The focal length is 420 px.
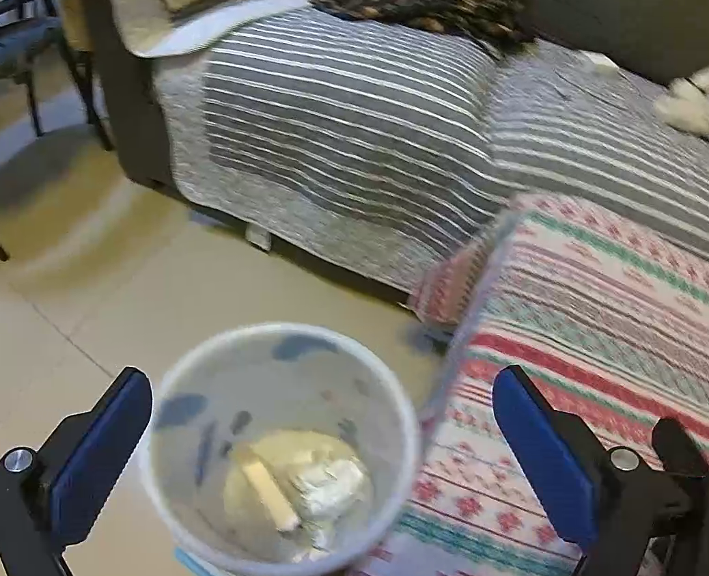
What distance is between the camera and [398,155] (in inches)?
19.66

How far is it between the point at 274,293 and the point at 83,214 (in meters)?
0.523

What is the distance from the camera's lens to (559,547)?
0.208m

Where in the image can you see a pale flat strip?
(267, 497)

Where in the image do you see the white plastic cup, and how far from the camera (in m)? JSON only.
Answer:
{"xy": [281, 452], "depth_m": 0.397}

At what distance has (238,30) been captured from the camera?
0.547m

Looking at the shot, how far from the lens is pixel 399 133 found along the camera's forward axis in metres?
0.484

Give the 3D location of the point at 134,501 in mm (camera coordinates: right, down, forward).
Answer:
(-301, 309, 480)

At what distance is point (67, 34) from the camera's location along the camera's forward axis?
60.6 cm

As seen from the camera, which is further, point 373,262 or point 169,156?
point 169,156

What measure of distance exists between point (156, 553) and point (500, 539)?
464mm

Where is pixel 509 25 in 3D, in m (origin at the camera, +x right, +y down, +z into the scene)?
(0.290, -0.464, 0.617)

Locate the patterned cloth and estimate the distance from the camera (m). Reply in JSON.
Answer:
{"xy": [564, 357], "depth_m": 0.300}

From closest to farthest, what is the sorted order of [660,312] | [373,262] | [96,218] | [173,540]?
1. [660,312]
2. [173,540]
3. [373,262]
4. [96,218]

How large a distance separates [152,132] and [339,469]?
68.4 cm

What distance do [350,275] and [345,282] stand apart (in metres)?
0.017

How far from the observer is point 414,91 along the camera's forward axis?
46.7cm

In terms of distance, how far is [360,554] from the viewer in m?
0.213

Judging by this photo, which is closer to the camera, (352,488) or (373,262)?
(352,488)

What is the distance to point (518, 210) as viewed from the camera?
1.377 ft
